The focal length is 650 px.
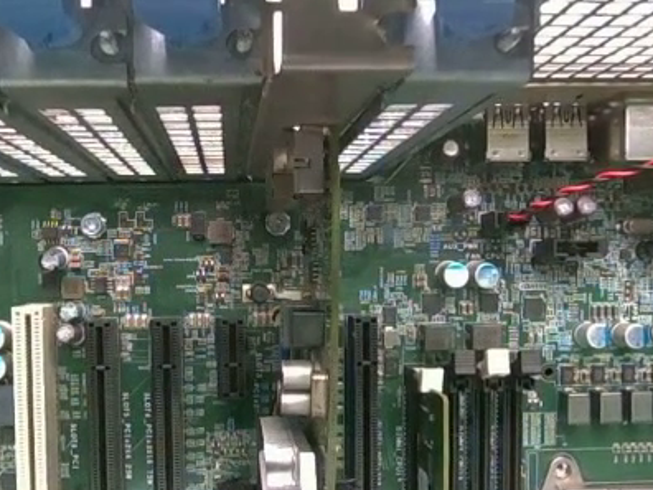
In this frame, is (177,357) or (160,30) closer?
(160,30)

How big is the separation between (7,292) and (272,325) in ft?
0.280

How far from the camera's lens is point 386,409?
21.1cm

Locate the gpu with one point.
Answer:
[307,380]

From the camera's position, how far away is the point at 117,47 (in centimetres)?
9.7

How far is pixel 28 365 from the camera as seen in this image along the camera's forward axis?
0.604ft

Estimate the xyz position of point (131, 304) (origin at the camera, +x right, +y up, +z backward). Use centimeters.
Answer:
(-6.2, -1.9, -20.1)

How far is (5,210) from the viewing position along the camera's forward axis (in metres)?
0.197

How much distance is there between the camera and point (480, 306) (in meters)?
0.217

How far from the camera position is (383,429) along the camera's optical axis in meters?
0.211

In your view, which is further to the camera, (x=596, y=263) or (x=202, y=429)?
(x=596, y=263)

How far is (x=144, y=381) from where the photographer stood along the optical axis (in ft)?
0.659

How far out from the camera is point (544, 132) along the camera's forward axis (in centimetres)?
20.7

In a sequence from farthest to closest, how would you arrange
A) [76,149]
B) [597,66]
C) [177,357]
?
[177,357]
[597,66]
[76,149]

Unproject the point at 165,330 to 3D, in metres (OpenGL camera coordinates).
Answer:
(-0.051, -0.027, -0.201)

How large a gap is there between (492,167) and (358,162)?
5.7 centimetres

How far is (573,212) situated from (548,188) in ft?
0.038

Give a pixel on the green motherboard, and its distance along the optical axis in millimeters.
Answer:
(648, 380), 224 millimeters

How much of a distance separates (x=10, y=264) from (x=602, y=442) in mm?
202
